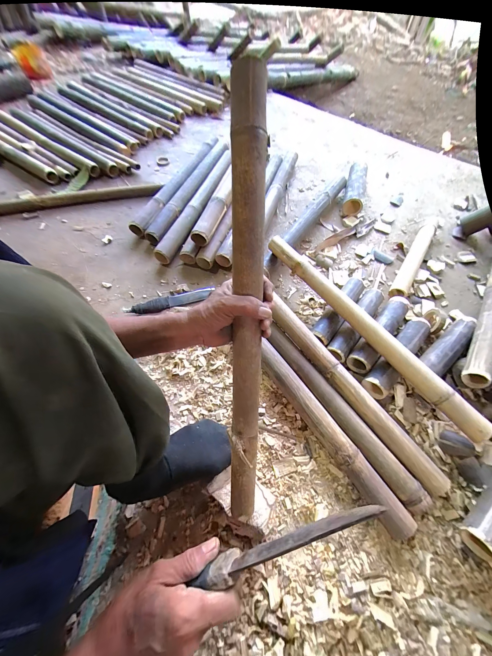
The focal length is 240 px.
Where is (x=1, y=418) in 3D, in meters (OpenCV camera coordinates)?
(-0.130, 0.048, 0.128)

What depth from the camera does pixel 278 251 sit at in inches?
27.33

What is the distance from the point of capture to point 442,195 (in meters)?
1.004

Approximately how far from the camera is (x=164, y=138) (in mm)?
1078

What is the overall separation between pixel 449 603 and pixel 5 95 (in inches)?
95.27

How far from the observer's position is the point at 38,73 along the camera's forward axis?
4.045 ft

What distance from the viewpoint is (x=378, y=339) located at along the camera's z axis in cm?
55.6

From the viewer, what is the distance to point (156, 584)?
24.6cm

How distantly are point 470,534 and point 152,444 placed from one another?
0.592m

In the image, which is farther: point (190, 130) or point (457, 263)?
point (190, 130)

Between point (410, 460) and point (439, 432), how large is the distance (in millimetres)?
128

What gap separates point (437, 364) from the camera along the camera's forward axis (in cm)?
56.7

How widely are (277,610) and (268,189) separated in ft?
3.648

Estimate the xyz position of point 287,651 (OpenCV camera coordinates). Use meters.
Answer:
(0.067, 0.525, 0.389)

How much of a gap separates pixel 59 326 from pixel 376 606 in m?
0.650

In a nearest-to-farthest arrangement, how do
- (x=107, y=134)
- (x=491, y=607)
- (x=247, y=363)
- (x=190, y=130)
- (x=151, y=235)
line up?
(x=247, y=363), (x=491, y=607), (x=151, y=235), (x=107, y=134), (x=190, y=130)

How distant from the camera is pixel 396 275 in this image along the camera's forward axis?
0.764 meters

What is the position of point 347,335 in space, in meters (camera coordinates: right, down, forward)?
(0.259, 0.018, 0.612)

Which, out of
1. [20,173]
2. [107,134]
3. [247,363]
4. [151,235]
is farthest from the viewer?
[107,134]

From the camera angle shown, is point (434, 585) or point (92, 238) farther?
point (92, 238)

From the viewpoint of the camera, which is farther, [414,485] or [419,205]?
[419,205]

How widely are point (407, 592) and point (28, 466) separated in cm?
63.2

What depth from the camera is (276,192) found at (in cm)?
90.1
